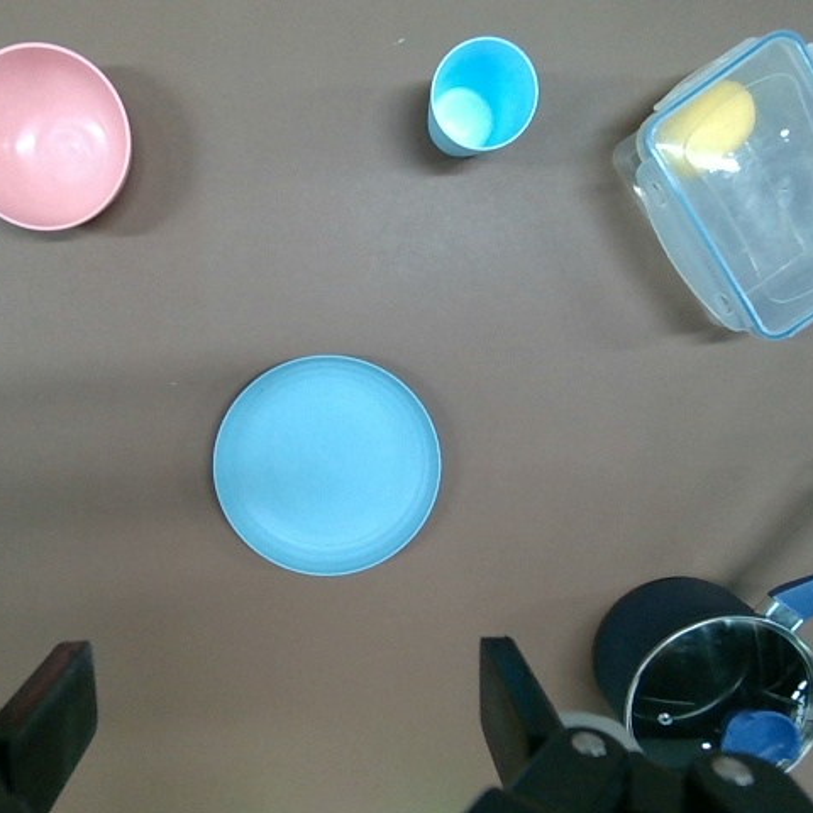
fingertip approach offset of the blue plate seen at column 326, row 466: 0.431 metres
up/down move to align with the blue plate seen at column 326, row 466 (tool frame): down 0.042 metres
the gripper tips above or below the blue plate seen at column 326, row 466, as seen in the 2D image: below
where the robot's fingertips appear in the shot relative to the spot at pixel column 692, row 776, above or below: above
